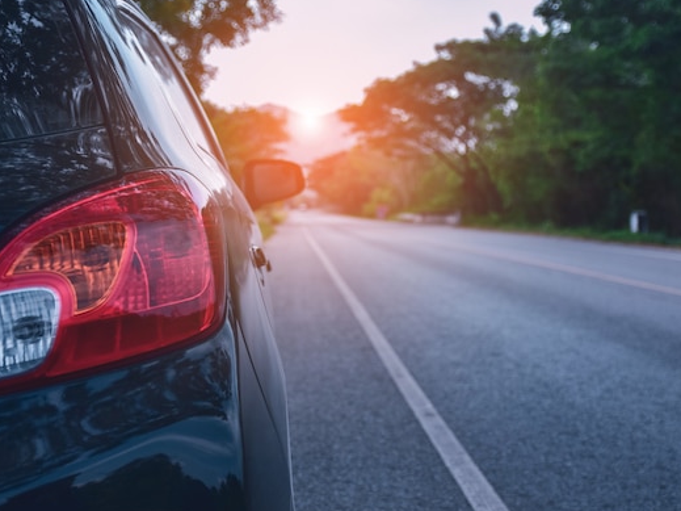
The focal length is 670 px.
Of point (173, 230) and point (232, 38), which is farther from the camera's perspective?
point (232, 38)

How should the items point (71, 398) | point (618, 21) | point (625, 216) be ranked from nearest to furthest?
point (71, 398), point (618, 21), point (625, 216)

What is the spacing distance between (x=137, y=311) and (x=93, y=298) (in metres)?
0.07

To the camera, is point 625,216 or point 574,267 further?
point 625,216

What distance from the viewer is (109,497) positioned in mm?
1023

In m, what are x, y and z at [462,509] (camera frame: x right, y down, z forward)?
(0.48, 1.01, 2.69)

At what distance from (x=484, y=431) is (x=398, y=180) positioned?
74.3m

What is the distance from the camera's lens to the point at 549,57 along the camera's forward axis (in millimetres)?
22757

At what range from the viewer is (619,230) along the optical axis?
81.6 feet

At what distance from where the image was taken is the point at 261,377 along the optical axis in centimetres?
135

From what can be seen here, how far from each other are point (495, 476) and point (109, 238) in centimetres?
239

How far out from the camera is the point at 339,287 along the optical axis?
34.4 feet

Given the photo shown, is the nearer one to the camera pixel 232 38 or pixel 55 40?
pixel 55 40

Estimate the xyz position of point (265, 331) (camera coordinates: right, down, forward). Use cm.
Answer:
(-17, 17, 153)

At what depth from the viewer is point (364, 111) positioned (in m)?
43.1

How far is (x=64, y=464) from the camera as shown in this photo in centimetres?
101

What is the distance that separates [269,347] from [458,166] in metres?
48.7

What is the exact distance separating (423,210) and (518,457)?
2308 inches

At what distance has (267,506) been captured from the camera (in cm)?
121

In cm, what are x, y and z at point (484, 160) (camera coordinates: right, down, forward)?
(893, -585, 4197)

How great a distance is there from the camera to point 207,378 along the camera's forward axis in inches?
45.7

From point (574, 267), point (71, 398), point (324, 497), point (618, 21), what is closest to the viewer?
point (71, 398)

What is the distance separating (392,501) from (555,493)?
0.69 meters
